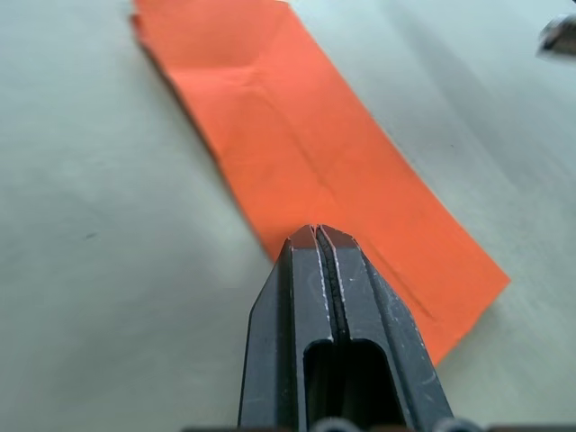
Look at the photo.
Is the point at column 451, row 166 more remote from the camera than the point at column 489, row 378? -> Yes
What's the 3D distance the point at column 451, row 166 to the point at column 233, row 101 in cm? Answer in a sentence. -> The 3D distance between the point at column 451, row 166 and the point at column 233, row 101 comes to 9.2 centimeters.
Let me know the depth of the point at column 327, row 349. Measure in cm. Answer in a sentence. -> The point at column 327, row 349 lies at roughly 5.9 centimeters from the camera.
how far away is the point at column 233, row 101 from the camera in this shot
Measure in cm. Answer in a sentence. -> From the lens, the point at column 233, row 101 is about 11.3 centimeters away.
